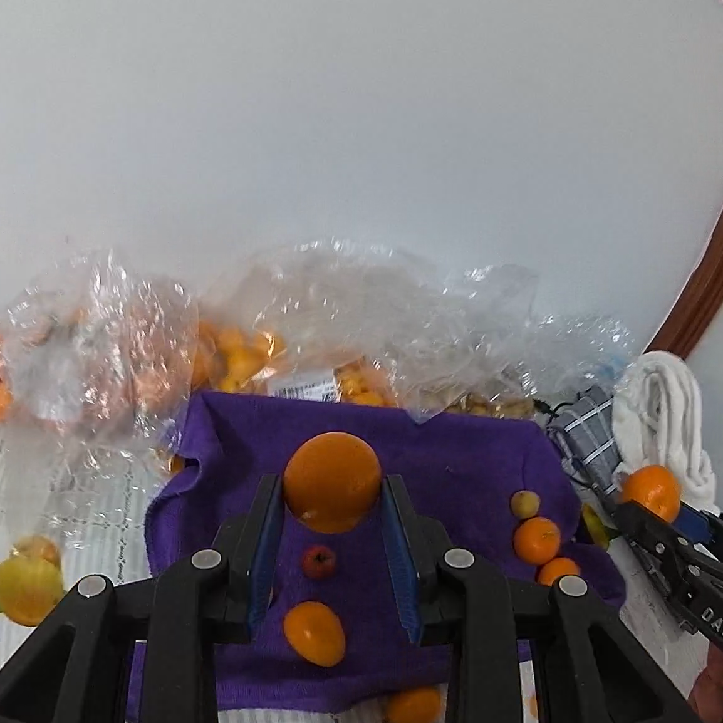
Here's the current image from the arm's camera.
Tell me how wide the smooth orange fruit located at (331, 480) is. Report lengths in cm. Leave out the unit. 3.1
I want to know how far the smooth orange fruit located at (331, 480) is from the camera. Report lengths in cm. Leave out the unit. 11.0
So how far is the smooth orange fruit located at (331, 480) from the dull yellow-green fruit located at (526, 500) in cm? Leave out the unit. 25.6
